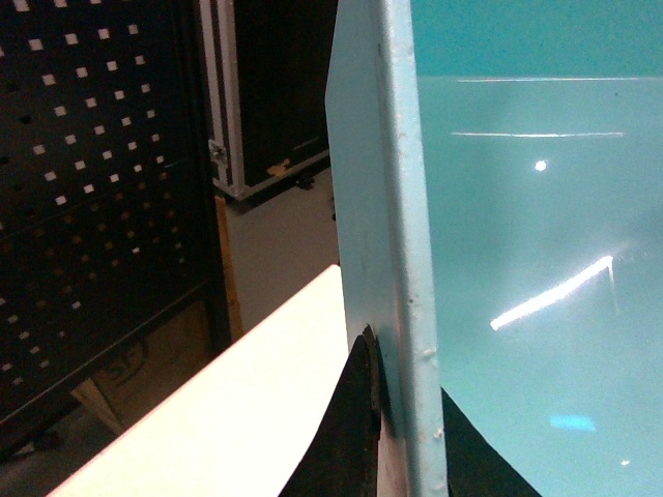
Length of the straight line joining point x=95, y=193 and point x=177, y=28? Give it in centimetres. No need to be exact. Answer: It comes to 25cm.
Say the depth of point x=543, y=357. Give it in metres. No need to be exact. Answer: 0.16m.
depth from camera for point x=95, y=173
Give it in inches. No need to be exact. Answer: It's 22in away.
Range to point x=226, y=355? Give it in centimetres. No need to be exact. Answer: 58cm or so.
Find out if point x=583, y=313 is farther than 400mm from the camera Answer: No
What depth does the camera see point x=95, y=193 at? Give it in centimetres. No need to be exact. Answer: It's about 58cm away.
